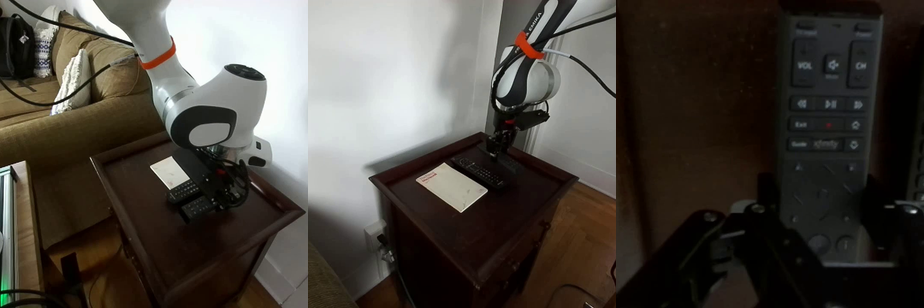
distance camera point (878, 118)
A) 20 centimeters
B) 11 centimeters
A) 20 centimeters
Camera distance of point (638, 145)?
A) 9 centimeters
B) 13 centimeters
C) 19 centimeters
C) 19 centimeters
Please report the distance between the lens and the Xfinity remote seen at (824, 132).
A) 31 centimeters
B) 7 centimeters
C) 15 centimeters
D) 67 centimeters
C) 15 centimeters
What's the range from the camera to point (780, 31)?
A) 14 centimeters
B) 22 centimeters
A) 14 centimeters
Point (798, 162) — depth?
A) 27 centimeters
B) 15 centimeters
B) 15 centimeters
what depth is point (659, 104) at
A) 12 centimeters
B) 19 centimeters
B) 19 centimeters
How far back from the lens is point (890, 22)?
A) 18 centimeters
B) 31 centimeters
A) 18 centimeters
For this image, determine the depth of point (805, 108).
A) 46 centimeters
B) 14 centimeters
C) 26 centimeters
B) 14 centimeters
